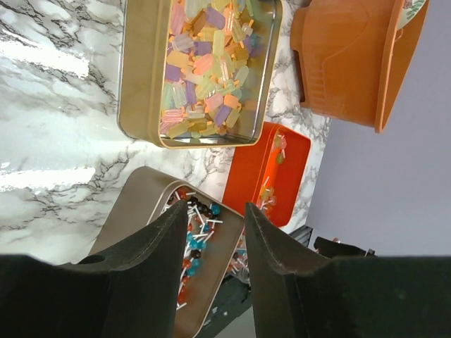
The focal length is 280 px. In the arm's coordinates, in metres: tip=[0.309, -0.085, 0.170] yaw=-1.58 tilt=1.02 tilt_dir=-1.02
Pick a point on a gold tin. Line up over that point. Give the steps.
Gold tin: pixel (148, 17)
Spot straight below the gripper: (71, 152)
Offset right in the picture ≈ 0.067 m
Offset up in the picture ≈ 0.104 m
Picture right, in the arm's axes = (cos(yaw), sin(yaw)) = (cos(-1.58), sin(-1.58)) = (-0.009, -1.000)
Picture up, in the arm's axes = (-sin(yaw), cos(yaw)) = (1.000, -0.009)
Move = offset right · picture right + offset up · picture up = 0.067 · (-0.009, -1.000) + 0.104 · (1.000, -0.009) = (0.103, -0.068) m
New position = tip + move = (0.309, -0.085) + (0.103, -0.068) = (0.412, -0.153) m
Distance to move = √(0.103² + (-0.068)²) = 0.123 m
Lined up already (within 0.02 m)? 0.123 ≥ 0.02, so no
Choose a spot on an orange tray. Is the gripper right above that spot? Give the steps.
Orange tray: pixel (254, 163)
Spot straight below the gripper: (71, 152)
Offset right in the picture ≈ 0.239 m
Offset up in the picture ≈ -0.078 m
Picture right, in the arm's axes = (cos(yaw), sin(yaw)) = (cos(-1.58), sin(-1.58)) = (-0.009, -1.000)
Picture up, in the arm's axes = (-sin(yaw), cos(yaw)) = (1.000, -0.009)
Move = offset right · picture right + offset up · picture up = 0.239 · (-0.009, -1.000) + (-0.078) · (1.000, -0.009) = (-0.080, -0.238) m
New position = tip + move = (0.309, -0.085) + (-0.080, -0.238) = (0.229, -0.323) m
Distance to move = √((-0.080)² + (-0.238)²) = 0.251 m
Lined up (within 0.02 m)? 0.251 ≥ 0.02, so no
